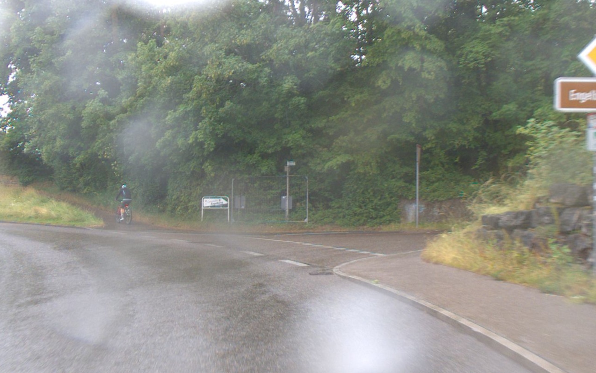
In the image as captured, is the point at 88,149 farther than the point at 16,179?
No

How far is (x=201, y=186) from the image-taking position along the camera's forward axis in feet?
108

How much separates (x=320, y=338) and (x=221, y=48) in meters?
24.2

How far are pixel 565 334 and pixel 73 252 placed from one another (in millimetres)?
14110

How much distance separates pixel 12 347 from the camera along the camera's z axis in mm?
7691

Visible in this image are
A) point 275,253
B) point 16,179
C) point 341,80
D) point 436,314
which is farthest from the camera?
point 16,179

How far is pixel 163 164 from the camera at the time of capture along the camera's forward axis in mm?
39039

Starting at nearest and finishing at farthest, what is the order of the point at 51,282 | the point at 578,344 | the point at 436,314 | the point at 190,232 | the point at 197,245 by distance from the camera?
1. the point at 578,344
2. the point at 436,314
3. the point at 51,282
4. the point at 197,245
5. the point at 190,232

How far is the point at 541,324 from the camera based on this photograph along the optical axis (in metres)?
8.51

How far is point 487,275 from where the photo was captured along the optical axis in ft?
44.1

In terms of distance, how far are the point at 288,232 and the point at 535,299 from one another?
61.5ft

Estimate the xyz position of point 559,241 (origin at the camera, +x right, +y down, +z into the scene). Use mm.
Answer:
(4262, 861, 12195)

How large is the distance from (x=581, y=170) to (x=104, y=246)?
1324cm

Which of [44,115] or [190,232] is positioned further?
[44,115]

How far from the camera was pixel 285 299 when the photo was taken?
36.5ft

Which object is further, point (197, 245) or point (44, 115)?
point (44, 115)

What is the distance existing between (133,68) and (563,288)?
29.9m

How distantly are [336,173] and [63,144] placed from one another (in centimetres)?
1923

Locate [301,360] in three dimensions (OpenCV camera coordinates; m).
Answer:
(0.03, 1.56, 7.03)

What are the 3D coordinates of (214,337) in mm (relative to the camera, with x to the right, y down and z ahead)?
(-934, 1602, 8331)

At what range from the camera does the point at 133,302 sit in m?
10.9

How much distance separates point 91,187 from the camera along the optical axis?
4437 cm

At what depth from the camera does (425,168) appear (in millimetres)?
30326
